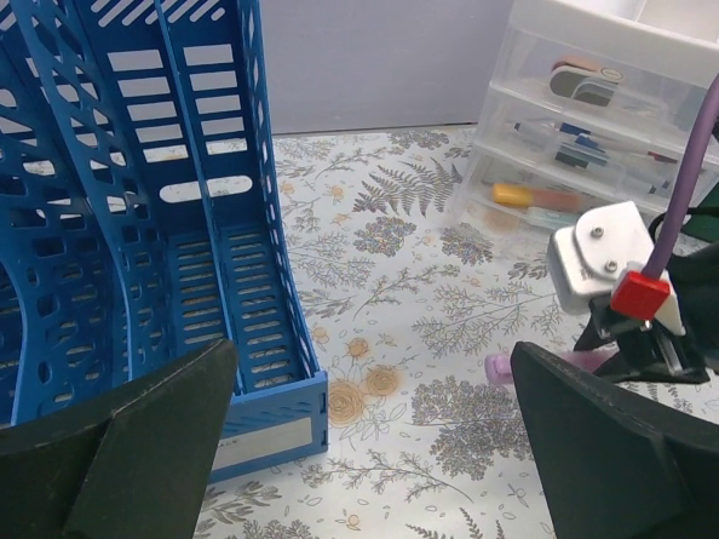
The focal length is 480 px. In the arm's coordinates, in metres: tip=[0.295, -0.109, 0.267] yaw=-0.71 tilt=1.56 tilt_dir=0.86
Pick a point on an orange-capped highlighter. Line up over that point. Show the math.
Orange-capped highlighter: at (521, 196)
Where the gripper would land: (337, 534)
Error right in the picture ~ 0.186 m
Error up in the picture ~ 0.348 m
Picture right, in the arm's axes = (cos(yaw), sin(yaw)) = (cos(-0.71), sin(-0.71)) = (0.758, -0.652)
Picture up, in the arm's axes = (-sin(yaw), cos(yaw)) = (0.652, 0.758)
Move = error right * picture right + error up * picture up = 0.186 * (0.758, -0.652) + 0.348 * (0.652, 0.758) = (0.368, 0.143) m
Target = tip + move = (0.295, -0.109) + (0.368, 0.143) = (0.663, 0.034) m
Distance to move = sqrt(0.368**2 + 0.143**2) = 0.395 m
Lined up before moving (within 0.02 m)? 0.395 >= 0.02, so no
